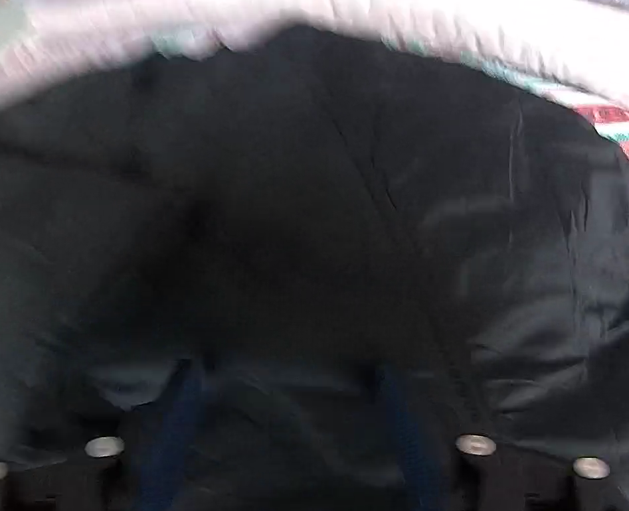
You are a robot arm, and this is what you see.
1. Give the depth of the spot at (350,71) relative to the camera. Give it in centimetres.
20.9 centimetres.
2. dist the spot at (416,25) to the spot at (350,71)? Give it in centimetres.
5.7 centimetres.
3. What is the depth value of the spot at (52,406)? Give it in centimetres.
12.6 centimetres.
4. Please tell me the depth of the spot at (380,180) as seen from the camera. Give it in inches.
6.8 inches.
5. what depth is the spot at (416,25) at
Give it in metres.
0.216 metres.
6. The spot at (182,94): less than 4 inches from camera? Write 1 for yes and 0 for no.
0
